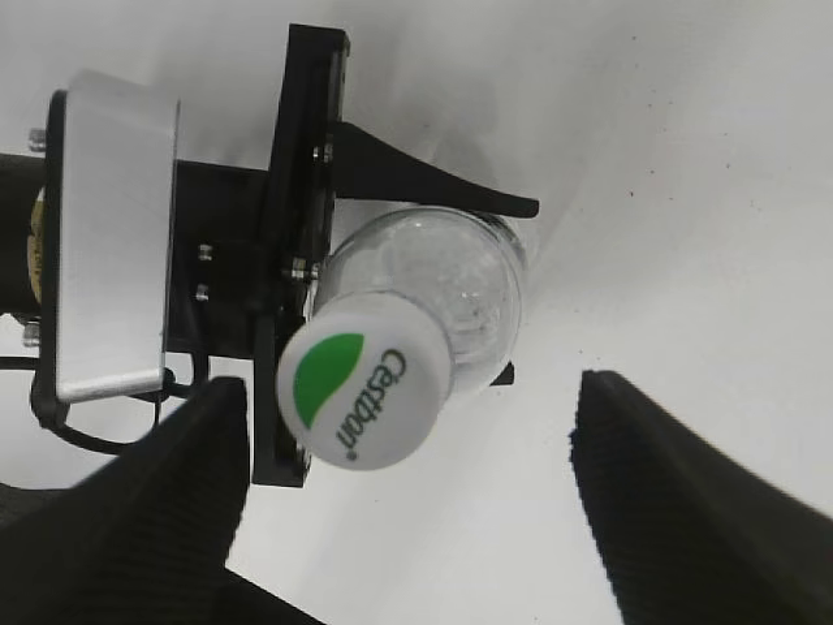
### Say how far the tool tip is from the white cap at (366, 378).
Roughly 1.3 cm.

